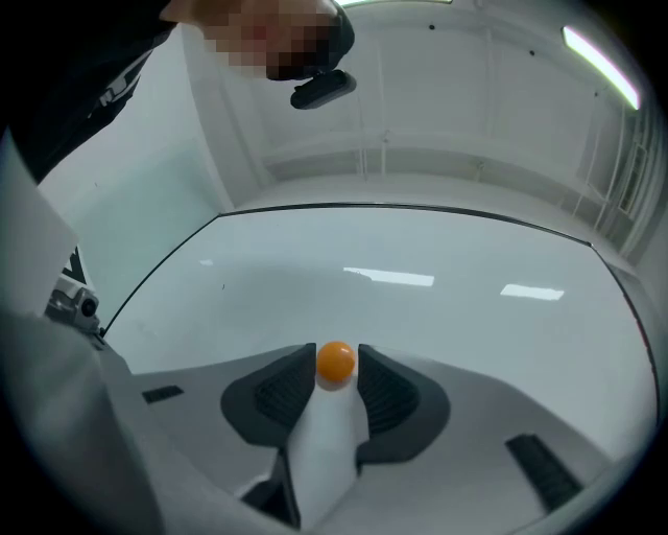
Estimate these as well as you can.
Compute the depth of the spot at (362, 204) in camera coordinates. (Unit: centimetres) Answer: Around 32.6 cm
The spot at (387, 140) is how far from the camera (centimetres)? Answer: Around 138.5 cm
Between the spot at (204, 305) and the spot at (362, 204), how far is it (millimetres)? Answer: Around 345 mm
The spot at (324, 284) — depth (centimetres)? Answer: Around 18.2 cm
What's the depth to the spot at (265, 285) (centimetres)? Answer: Around 19.7 cm
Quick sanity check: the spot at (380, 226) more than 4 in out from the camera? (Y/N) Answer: Y
